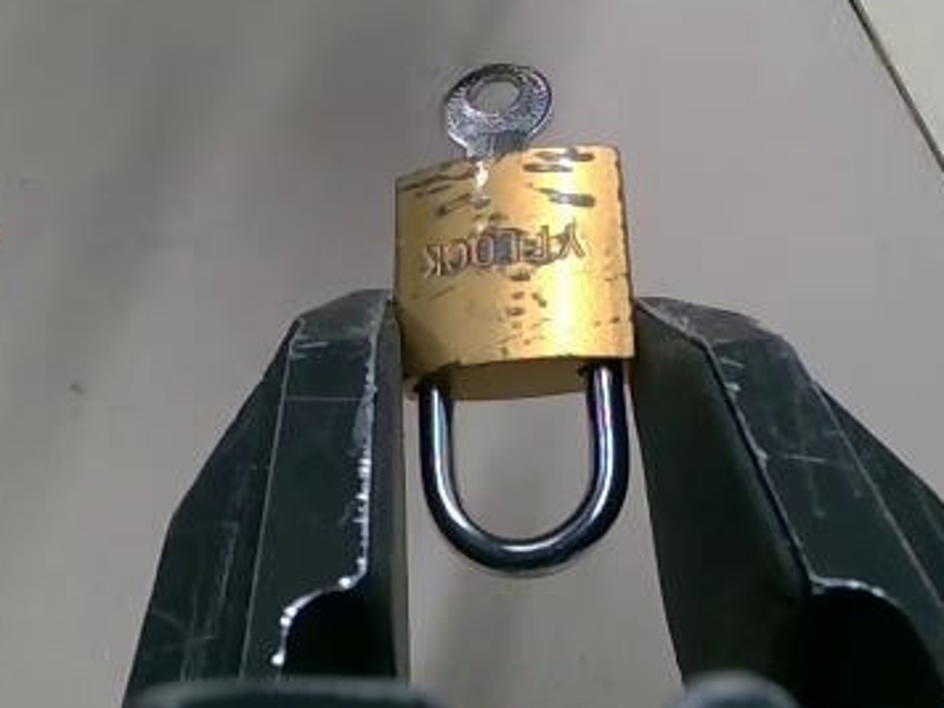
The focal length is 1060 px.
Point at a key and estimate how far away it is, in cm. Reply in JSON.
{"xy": [502, 110], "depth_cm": 12.0}
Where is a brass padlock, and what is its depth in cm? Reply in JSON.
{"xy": [513, 255], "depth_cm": 9.9}
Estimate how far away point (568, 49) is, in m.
0.226
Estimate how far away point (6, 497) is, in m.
0.167
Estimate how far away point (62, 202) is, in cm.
19.4
